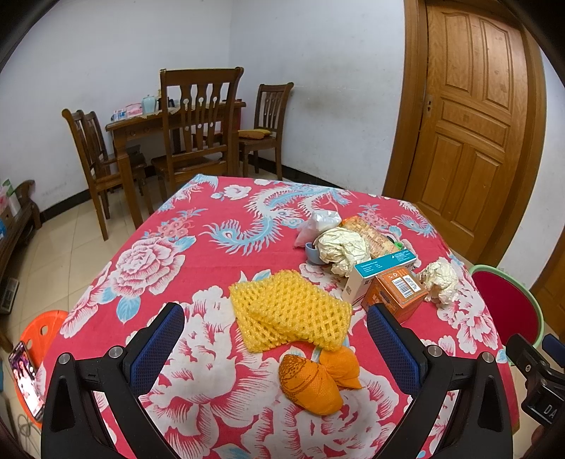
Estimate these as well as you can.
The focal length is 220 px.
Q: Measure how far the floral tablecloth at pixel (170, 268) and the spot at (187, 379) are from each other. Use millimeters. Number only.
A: 146
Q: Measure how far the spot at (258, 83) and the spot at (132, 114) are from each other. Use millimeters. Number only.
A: 1237
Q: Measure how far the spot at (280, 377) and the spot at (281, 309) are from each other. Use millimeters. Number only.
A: 59
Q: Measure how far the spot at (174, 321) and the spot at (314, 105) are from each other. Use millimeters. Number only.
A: 1800
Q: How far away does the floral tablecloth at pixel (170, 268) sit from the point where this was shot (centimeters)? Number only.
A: 25.2
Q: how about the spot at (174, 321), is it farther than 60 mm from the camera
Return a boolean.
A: true
